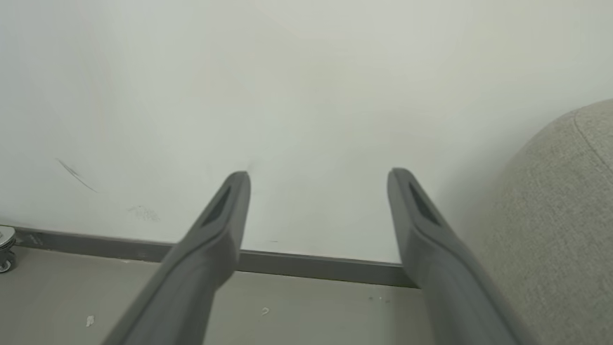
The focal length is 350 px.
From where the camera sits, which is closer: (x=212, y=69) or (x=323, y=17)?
(x=323, y=17)

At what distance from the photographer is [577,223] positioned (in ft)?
0.620

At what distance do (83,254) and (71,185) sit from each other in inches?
6.08

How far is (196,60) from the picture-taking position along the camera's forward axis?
0.344 m

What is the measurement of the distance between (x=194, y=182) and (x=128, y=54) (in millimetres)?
170

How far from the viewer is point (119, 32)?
0.339 metres

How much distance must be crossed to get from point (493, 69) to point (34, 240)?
28.45 inches

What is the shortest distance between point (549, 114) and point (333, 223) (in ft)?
0.850

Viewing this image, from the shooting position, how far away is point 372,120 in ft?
1.153

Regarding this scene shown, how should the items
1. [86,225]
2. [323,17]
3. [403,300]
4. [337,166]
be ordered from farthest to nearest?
1. [86,225]
2. [403,300]
3. [337,166]
4. [323,17]

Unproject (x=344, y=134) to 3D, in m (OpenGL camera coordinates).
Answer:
(0.040, 0.041, -0.367)

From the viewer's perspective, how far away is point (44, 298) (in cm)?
51.3

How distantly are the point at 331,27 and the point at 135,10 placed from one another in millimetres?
189

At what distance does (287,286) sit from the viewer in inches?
20.14

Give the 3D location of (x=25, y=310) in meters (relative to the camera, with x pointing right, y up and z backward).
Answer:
(-0.419, -0.206, -0.498)

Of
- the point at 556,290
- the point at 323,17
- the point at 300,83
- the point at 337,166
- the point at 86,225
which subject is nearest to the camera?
the point at 556,290

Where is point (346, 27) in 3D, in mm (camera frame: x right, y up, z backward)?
(34, 127, -301)

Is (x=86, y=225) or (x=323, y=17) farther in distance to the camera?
(x=86, y=225)

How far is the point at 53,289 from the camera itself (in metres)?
0.526

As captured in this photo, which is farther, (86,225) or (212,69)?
(86,225)

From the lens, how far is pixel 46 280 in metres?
0.543

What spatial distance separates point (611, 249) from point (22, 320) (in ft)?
2.193

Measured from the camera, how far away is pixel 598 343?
0.156 meters
